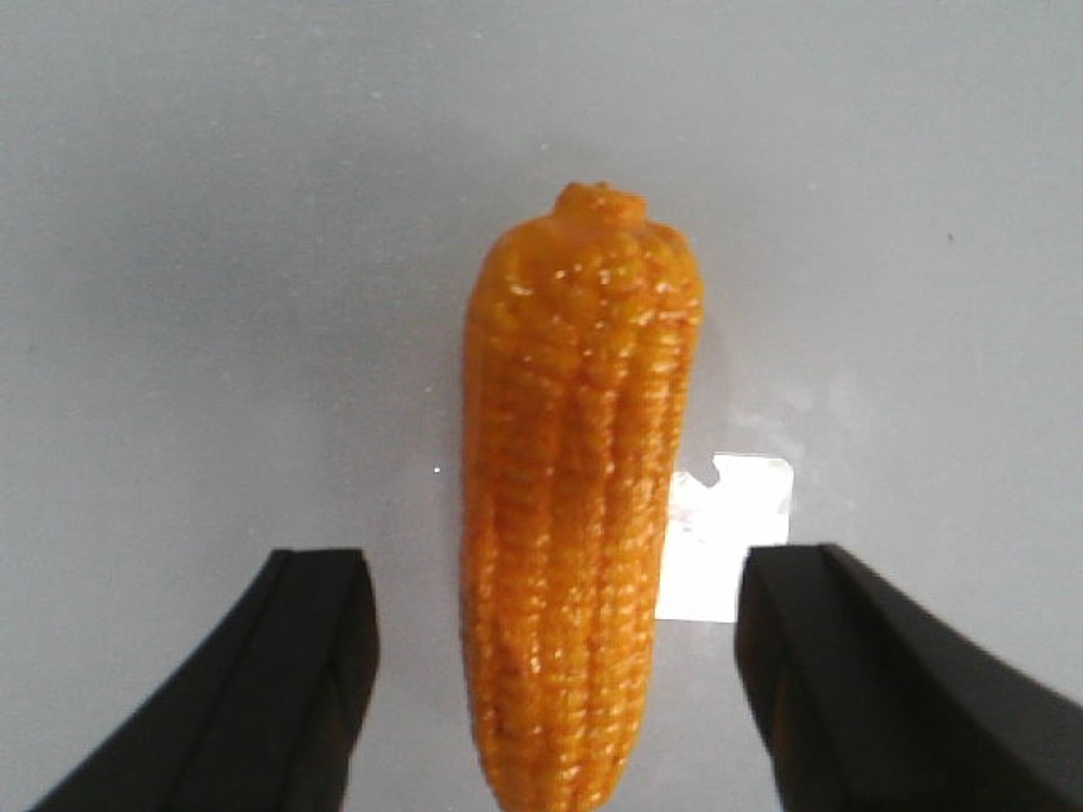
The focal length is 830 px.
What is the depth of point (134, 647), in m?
0.20
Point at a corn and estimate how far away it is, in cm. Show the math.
Position in the image: (584, 313)
Edges: (465, 485), (666, 514)
Span in the image = √((666 − 465)² + (514 − 485)²) = 203 px
Physical span ≈ 3.8 cm
Distance from the camera = focal length × physical span ÷ span in the image = 830 × 3.8 ÷ 203 = 15.5 cm
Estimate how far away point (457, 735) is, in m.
0.21
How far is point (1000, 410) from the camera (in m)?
0.19
